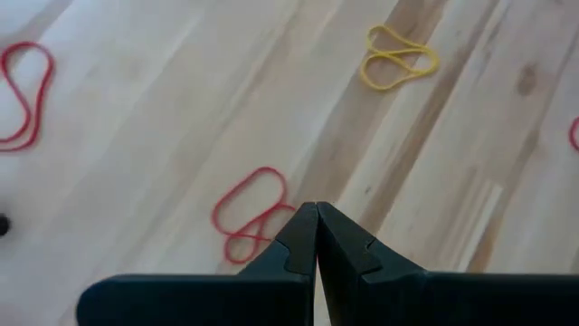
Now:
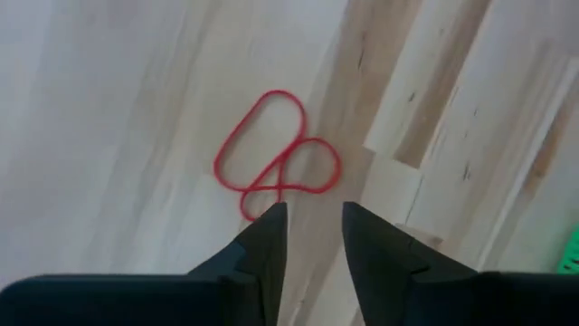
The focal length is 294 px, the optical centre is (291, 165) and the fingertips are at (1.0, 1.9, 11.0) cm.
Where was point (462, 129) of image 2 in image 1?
[407, 223]
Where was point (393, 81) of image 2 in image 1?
[355, 175]
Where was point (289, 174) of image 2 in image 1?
[266, 229]
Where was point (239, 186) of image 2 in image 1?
[228, 231]
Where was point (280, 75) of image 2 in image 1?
[272, 156]
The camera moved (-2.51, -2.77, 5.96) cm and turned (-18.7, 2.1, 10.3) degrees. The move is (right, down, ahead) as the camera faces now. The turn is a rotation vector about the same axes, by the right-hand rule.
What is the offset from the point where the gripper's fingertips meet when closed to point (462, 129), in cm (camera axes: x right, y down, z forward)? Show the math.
Match in image 1: (407, 223)
Lens distortion: small
Corrected for the turn = (407, 223) rotated by (18.7, -2.1, -10.3) degrees = (395, 106)
Parallax in x = 395 − 462 = -67 px
Pixels from centre = 395 − 291 = 104 px
Depth = (focal length × move right − pixels from centre × move ahead) / parallax = (294 × (-2.51) − 104 × 5.96) / (-67) = (-737.94 − 619.84) / (-67) = -1357.78 / (-67) = 20.3 cm
Right of the camera ≈ 12.0 cm
Down from the camera ≈ -2.5 cm
From the fingertips = (right, down, depth) − fingertips = (12.0, -2.5, 20.3) − (1.0, 1.9, 11.0) = (11.0, -4.4, 9.3) cm
Would closing now pinch that exact spot? no
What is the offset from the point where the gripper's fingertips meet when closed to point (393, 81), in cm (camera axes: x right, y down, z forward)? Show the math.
Match in image 1: (355, 175)
Lens distortion: small
Corrected for the turn = (355, 175) rotated by (18.7, -2.1, -10.3) degrees = (339, 66)
Parallax in x = 339 − 393 = -54 px
Pixels from centre = 339 − 291 = 48 px
Depth = (focal length × move right − pixels from centre × move ahead) / parallax = (294 × (-2.51) − 48 × 5.96) / (-54) = (-737.94 − 286.08) / (-54) = -1024.02 / (-54) = 19.0 cm
Right of the camera = (x − centre x) × depth / focal length = (393 − 291) × 19.0 / 294 = 6.6 cm
Down from the camera = (y − centre y) × depth / focal length = (81 − 165) × 19.0 / 294 = -5.4 cm
From the fingertips = (right, down, depth) − fingertips = (6.6, -5.4, 19.0) − (1.0, 1.9, 11.0) = (5.6, -7.3, 8.0) cm
Would closing now pinch that exact spot? no
